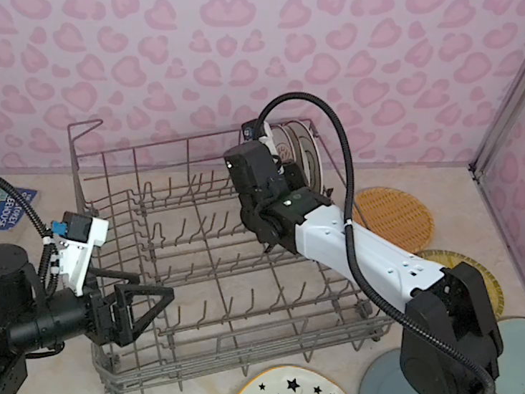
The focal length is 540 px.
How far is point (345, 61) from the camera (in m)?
1.060
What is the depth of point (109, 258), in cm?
102.8
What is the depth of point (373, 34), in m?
1.021
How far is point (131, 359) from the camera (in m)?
0.903
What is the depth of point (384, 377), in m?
0.903
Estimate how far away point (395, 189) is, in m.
1.173
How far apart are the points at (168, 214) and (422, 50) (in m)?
0.593
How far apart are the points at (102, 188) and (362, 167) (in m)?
0.596
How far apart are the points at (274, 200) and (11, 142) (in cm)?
73.0
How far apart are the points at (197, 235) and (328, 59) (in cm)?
43.4
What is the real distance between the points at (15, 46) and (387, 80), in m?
0.741
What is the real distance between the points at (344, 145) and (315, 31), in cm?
40.3
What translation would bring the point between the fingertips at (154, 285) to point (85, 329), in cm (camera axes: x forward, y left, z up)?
-6.5, 7.3, -4.2
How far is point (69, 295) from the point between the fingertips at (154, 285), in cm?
11.4
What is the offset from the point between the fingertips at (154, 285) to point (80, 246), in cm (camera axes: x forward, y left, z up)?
-6.4, 7.9, 5.3
